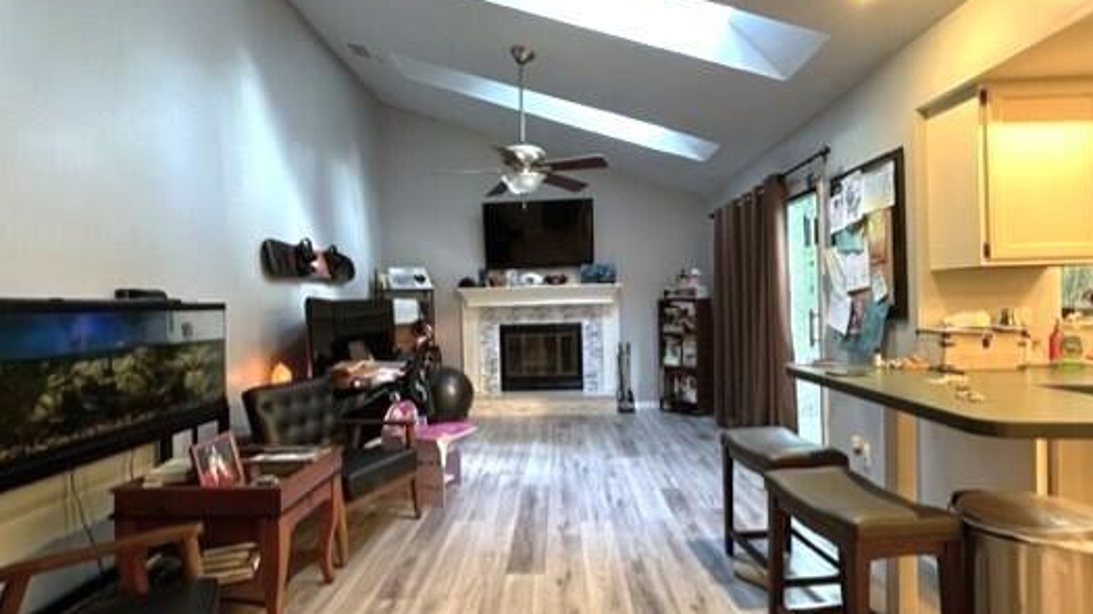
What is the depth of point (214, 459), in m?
2.34
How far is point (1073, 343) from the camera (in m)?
2.52
